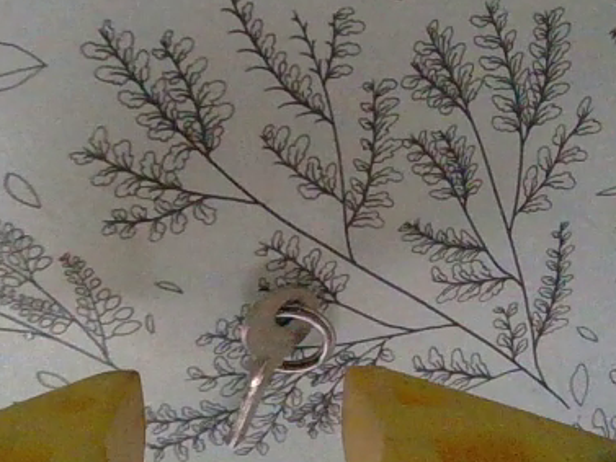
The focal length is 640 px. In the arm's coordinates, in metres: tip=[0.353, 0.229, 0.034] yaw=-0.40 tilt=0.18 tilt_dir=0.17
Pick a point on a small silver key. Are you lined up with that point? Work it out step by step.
Small silver key: at (270, 343)
Spot straight below the gripper: (224, 318)
Error right in the picture ≈ 0.009 m
Error up in the picture ≈ -0.006 m
Picture right, in the arm's axes = (cos(yaw), sin(yaw)) = (cos(-0.40), sin(-0.40)) = (0.921, -0.389)
Picture up, in the arm's axes = (-sin(yaw), cos(yaw)) = (0.389, 0.921)
Move = error right * picture right + error up * picture up = 0.009 * (0.921, -0.389) + (-0.006) * (0.389, 0.921) = (0.006, -0.009) m
New position = tip + move = (0.353, 0.229) + (0.006, -0.009) = (0.359, 0.220) m
Distance to move = sqrt(0.006^2 + (-0.009)^2) = 0.011 m
Lined up (within 0.02 m)? 0.011 < 0.02, so yes
